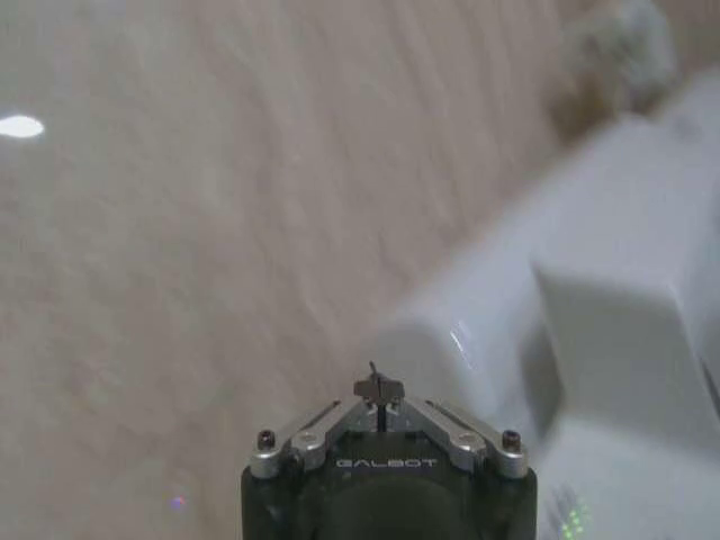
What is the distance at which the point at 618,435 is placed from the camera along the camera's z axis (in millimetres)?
172
